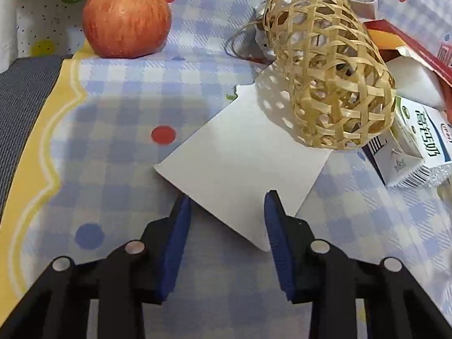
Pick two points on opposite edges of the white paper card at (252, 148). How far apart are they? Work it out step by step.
Physical size ≈ 7.4 cm
Edges: (212, 118), (309, 192)
Apparent size = √((309 - 212)² + (192 - 118)²) = 122 px
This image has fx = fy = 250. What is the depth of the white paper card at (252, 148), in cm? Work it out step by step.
Distance = focal length × physical size / apparent size = 250 × 7.4 / 122 = 15.2 cm
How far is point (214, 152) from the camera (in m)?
0.141
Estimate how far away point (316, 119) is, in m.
0.140
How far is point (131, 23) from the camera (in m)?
0.171
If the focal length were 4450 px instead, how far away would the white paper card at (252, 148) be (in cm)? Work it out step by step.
Distance = focal length × physical size / apparent size = 4450 × 7.4 / 122 = 269.9 cm
